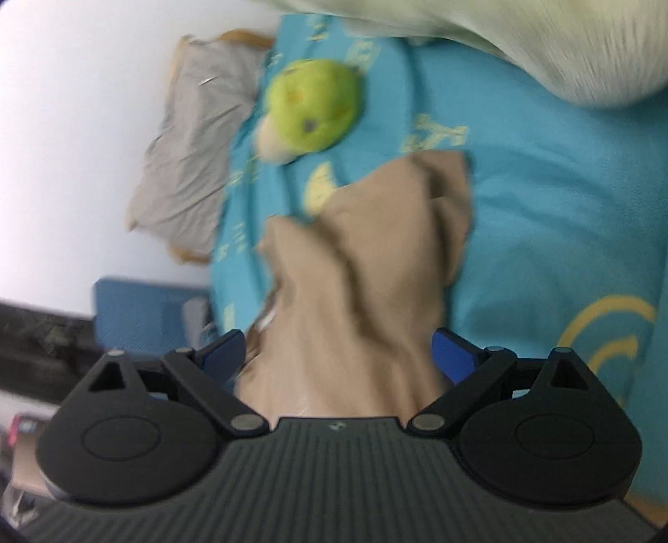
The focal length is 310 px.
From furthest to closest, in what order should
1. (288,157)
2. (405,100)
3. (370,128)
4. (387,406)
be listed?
(288,157) > (370,128) > (405,100) > (387,406)

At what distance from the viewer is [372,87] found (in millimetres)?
308

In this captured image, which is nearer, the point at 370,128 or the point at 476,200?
the point at 476,200

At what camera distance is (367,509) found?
34 millimetres

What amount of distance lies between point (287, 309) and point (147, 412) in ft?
1.04

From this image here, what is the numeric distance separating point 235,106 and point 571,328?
0.90 meters

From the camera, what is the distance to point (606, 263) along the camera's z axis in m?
0.11

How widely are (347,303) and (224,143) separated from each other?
0.76m

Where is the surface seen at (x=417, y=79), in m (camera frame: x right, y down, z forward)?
(0.072, -0.167, 0.247)

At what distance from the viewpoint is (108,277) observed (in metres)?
1.06

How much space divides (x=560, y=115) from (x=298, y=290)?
0.879 ft

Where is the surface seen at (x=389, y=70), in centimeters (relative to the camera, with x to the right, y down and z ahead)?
(5.1, -19.6, 27.6)

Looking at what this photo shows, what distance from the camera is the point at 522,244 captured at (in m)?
0.15

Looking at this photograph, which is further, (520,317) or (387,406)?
(387,406)

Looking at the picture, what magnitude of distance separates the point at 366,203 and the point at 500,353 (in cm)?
18.6

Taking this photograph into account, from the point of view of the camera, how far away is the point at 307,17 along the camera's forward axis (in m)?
0.55

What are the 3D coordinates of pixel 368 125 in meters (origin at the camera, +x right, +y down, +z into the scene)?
(0.030, -0.145, 0.312)

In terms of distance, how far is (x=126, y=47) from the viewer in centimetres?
68.3

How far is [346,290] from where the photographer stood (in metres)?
0.24

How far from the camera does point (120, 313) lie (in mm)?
1105

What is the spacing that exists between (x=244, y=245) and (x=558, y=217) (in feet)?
1.81

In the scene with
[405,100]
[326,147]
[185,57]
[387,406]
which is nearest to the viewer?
[387,406]

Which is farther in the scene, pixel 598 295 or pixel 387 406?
pixel 387 406
